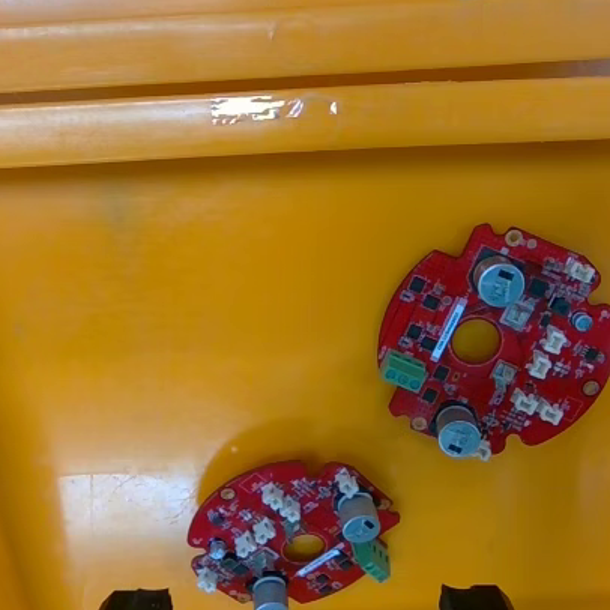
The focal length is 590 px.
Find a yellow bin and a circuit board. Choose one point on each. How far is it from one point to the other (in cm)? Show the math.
Yellow bin: pixel (185, 208), depth: about 21.7 cm
Circuit board: pixel (553, 353), depth: about 22.8 cm
Difference across the image: about 15.0 cm
Depth difference = 22.8 - 21.7 = 1.1 cm
Straight-line distance = sqrt(difference across the image^2 + depth difference^2) = sqrt(15.0^2 + 1.1^2) = 15.0 cm
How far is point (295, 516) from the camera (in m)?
0.249
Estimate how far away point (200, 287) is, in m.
0.229
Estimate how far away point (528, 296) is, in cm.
22.5
